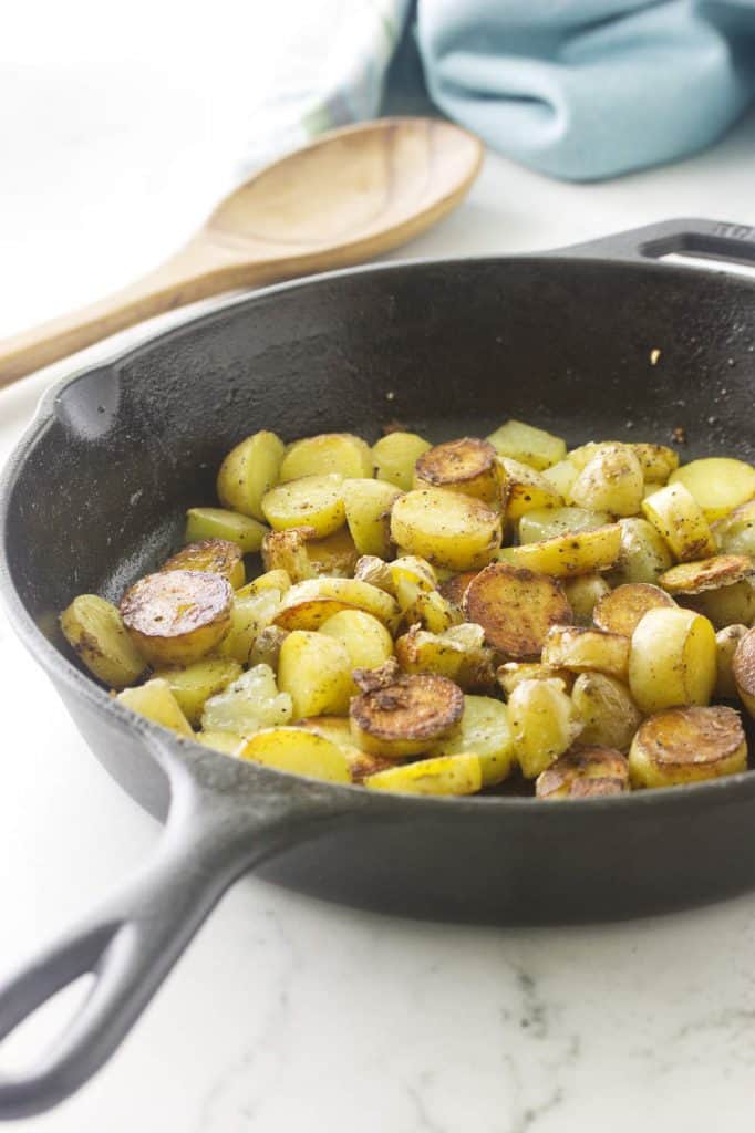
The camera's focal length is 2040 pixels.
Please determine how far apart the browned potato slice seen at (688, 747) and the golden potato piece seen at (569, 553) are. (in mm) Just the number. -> 95
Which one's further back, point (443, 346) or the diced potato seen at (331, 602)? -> point (443, 346)
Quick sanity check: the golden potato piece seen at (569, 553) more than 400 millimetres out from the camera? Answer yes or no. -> Yes
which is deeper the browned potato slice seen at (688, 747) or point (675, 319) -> point (675, 319)
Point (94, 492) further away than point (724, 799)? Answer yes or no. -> Yes
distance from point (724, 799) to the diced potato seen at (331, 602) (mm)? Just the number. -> 163
